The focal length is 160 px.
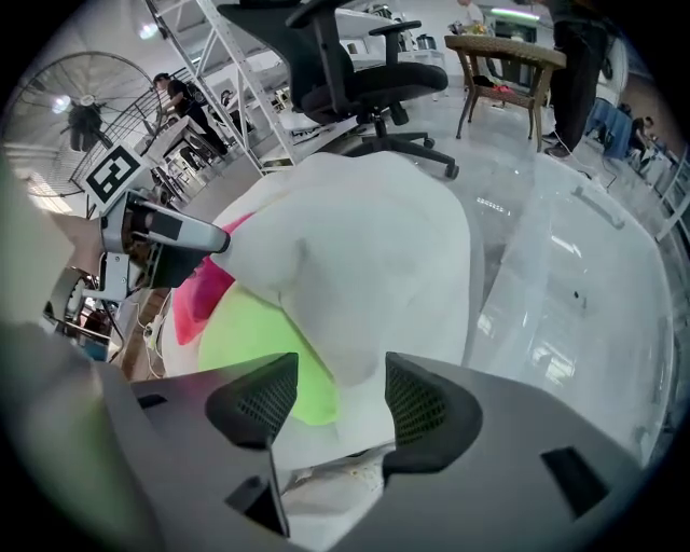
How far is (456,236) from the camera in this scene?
20.0cm

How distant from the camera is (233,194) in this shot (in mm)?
1077

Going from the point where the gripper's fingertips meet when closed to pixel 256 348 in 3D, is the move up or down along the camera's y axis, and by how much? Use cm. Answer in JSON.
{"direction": "down", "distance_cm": 3.3}

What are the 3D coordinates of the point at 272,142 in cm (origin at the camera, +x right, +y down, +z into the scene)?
(-60.2, -106.0, 109.6)

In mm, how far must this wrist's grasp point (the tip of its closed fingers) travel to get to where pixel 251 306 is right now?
125

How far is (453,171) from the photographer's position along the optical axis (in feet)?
1.832

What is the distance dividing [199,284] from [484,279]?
0.639 meters

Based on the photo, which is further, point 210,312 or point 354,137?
point 354,137

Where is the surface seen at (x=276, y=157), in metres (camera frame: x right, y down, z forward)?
(-0.461, -0.761, 0.939)

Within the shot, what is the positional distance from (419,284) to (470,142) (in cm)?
120.8

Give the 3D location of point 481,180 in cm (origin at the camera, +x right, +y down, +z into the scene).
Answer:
(61.0, -39.7, 54.6)

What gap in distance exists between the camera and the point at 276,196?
487 mm

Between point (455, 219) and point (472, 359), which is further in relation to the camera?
point (472, 359)

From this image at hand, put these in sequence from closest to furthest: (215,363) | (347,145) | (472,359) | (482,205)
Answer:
(215,363) < (472,359) < (482,205) < (347,145)

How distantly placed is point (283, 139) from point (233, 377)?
38.96 inches

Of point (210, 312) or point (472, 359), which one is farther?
point (472, 359)

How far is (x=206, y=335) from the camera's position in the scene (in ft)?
0.560

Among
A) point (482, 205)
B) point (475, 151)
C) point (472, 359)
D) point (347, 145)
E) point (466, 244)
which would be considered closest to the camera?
point (466, 244)

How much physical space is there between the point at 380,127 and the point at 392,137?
0.074m

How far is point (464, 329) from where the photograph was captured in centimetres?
16.8

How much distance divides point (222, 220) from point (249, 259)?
1.895 feet

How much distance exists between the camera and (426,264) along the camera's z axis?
0.661 feet

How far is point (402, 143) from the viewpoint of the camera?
59.8cm

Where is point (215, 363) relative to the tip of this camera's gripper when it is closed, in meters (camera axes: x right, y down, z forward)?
(-0.150, 0.062, 0.045)

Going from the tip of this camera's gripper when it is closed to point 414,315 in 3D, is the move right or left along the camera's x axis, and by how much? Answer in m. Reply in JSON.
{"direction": "right", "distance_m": 0.092}

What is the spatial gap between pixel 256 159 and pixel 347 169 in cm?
114.9

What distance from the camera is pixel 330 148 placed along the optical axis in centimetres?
109.3
